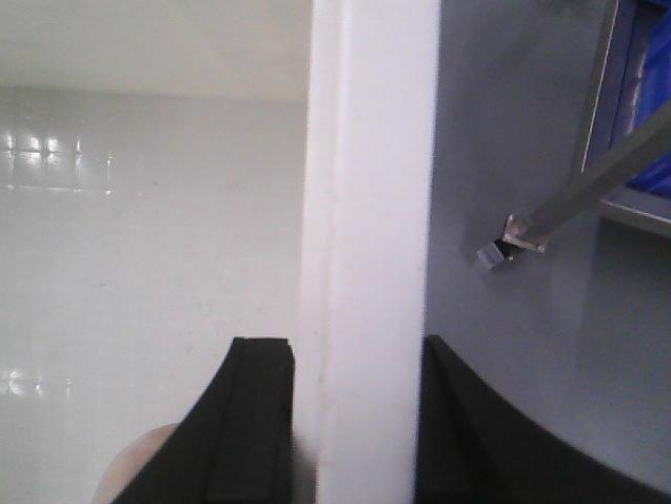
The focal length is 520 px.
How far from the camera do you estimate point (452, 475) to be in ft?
0.254

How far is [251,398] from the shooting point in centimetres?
9.0

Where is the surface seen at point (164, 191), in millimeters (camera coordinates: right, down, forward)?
(-97, -35, 297)

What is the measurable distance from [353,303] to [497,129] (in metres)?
1.153

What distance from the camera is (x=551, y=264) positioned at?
1.114 metres

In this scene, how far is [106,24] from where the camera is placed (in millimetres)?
226

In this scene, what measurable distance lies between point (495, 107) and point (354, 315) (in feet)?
3.852

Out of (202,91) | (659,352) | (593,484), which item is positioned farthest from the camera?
(659,352)

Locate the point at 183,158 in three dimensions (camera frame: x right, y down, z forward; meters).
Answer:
(-0.086, -0.053, 0.296)

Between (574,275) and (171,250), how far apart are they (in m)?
1.012

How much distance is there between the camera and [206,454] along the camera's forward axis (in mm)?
76

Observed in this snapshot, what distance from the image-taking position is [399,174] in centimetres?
8.3

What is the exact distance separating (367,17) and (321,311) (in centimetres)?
4.7

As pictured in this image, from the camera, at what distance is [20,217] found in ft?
0.982

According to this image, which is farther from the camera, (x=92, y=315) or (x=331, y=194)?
(x=92, y=315)

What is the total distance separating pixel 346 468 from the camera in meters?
0.076

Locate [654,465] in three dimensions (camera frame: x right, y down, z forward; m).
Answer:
(0.710, 0.475, 1.181)

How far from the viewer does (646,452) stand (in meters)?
1.226

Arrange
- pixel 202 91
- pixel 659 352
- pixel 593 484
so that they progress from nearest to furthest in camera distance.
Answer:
pixel 593 484 < pixel 202 91 < pixel 659 352

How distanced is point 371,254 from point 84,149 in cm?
26.9

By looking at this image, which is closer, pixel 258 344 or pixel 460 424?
pixel 460 424

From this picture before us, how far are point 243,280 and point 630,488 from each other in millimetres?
247

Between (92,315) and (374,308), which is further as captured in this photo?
(92,315)
